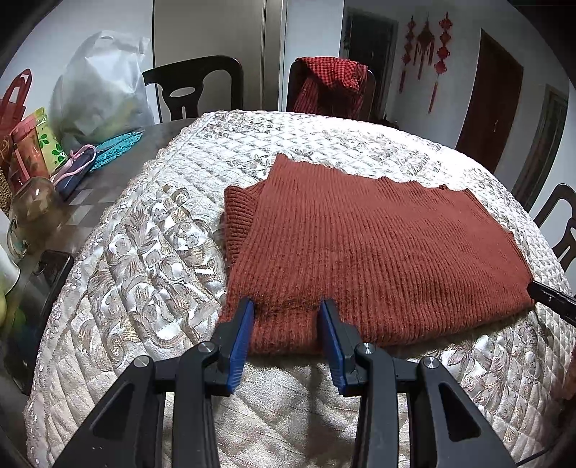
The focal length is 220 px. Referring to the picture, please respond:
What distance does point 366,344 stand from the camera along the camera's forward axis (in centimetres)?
7.8

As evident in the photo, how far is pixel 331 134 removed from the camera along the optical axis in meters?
0.379

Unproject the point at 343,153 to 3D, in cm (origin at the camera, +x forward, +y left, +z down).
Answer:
(31.3, -9.1, -14.5)

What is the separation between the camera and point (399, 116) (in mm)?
2515

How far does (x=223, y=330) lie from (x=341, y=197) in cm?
15.4

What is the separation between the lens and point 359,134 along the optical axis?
39.8 centimetres

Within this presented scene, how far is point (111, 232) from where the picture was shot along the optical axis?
0.176m

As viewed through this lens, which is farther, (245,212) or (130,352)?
(245,212)

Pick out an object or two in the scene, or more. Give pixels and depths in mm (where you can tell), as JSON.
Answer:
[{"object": "rust-red knit sweater", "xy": [360, 245], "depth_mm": 147}, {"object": "quilted table cover", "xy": [144, 252], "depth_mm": 163}, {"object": "glass jar", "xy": [32, 202]}, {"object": "red checked garment", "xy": [331, 83], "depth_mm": 725}, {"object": "white plastic bag", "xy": [101, 86]}, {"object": "dark phone", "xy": [50, 274]}]

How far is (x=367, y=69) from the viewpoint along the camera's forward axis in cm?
68.3

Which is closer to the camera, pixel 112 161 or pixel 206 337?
pixel 206 337

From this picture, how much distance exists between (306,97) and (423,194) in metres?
0.849

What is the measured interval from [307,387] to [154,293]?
12.0 cm

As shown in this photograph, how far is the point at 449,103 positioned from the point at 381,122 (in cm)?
136.9

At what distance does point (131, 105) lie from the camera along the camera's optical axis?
1.314ft

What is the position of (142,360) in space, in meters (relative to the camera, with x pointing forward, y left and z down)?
(0.063, 0.054, 0.043)

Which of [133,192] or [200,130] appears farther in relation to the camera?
[200,130]

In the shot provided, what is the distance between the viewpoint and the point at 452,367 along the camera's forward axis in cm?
10.5
